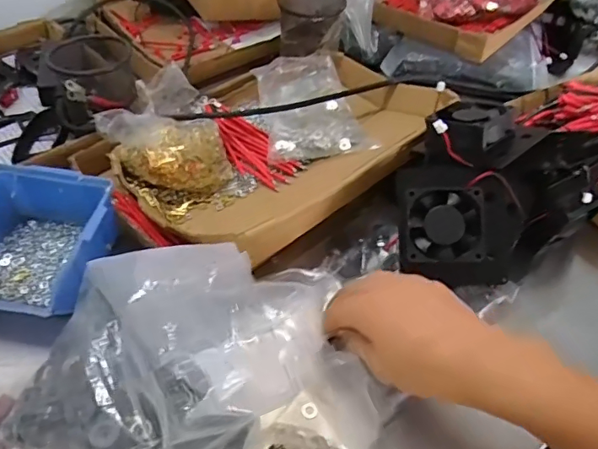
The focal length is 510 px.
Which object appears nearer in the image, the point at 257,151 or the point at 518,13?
the point at 257,151

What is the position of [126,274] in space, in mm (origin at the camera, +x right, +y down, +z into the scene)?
(-113, 33, 333)

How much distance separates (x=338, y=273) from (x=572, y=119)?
0.37 meters

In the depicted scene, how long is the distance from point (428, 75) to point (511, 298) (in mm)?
358

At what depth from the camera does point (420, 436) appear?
0.39 m

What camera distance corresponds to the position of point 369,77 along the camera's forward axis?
2.090 feet

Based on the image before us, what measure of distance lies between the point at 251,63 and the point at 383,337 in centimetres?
48.0

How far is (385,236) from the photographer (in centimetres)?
48.9

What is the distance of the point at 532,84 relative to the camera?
2.261 ft

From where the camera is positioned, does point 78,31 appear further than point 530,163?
Yes

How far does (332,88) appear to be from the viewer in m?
0.64

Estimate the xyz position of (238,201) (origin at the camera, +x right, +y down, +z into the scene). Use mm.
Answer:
(-62, -23, 518)

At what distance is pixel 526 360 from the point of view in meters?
0.32

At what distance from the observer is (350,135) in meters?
0.57

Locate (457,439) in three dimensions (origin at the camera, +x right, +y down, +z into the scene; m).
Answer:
(0.121, 0.165, 0.399)

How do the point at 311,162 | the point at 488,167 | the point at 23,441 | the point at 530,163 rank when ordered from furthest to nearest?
the point at 311,162, the point at 530,163, the point at 488,167, the point at 23,441

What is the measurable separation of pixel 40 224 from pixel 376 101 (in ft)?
1.33

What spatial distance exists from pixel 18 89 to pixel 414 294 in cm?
57.7

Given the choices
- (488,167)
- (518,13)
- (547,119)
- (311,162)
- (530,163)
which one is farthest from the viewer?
(518,13)

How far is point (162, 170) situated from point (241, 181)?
0.272ft

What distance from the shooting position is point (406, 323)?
0.33 meters

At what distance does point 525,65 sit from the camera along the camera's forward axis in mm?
708
